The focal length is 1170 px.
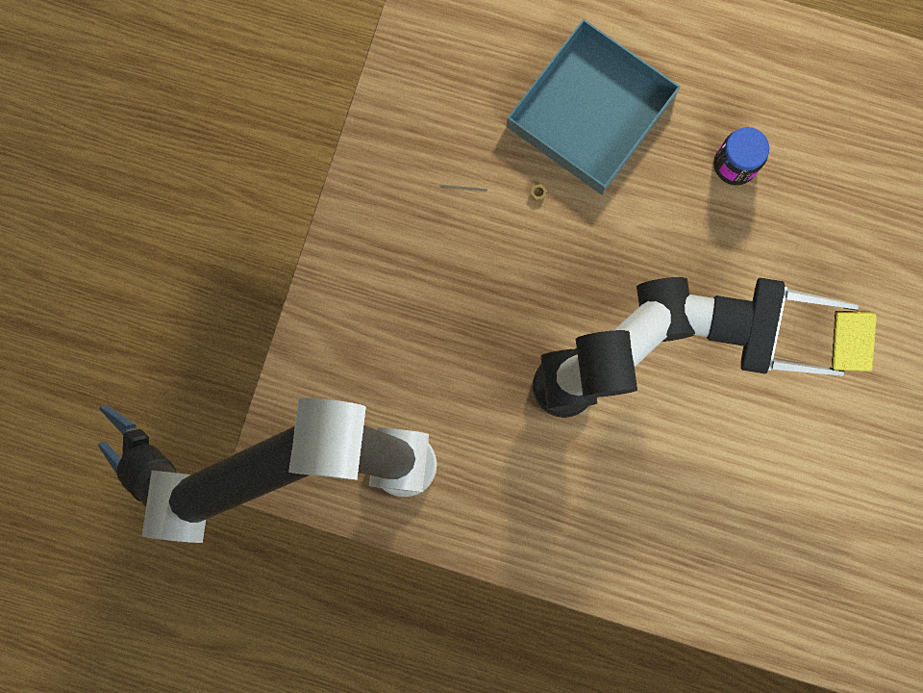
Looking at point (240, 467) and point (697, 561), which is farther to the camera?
point (697, 561)

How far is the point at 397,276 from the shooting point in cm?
202.0

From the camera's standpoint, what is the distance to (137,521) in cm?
281.2

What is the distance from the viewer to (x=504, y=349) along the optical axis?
78.80 inches

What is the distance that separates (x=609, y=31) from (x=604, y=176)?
0.27 metres

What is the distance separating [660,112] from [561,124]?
0.17m

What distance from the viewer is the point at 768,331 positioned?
70.62 inches

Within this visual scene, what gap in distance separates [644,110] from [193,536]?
1.08m

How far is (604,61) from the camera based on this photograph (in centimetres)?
207.1

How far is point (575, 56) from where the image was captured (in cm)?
207.3

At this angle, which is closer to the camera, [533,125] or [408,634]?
[533,125]

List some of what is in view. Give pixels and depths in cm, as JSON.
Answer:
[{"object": "tray", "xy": [592, 106], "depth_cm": 205.9}]

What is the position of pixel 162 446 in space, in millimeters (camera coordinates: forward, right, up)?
(2838, -728, -242)

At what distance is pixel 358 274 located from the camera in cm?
202.1

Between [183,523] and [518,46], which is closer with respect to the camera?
[183,523]

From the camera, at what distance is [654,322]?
177.2cm

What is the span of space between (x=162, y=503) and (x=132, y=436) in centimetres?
14.9

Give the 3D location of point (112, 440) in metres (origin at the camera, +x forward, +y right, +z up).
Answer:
(2.840, -0.851, -0.228)
